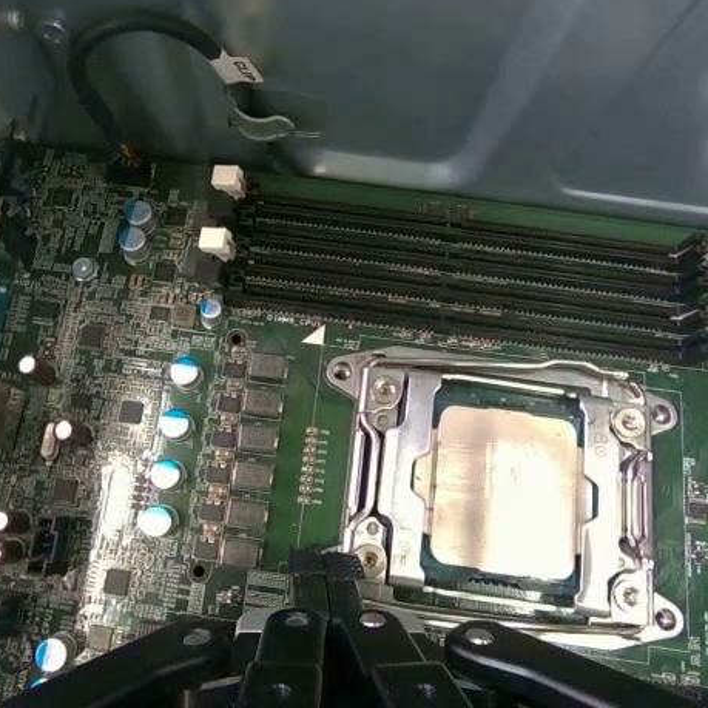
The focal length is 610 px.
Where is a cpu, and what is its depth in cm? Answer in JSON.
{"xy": [508, 489], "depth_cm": 16.6}
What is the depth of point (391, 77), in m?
0.157
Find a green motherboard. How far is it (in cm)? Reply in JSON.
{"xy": [104, 384], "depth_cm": 18.1}
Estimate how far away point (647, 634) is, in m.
0.163
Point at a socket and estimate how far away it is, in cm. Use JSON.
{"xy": [381, 415], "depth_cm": 17.5}
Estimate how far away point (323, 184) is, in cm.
19.8
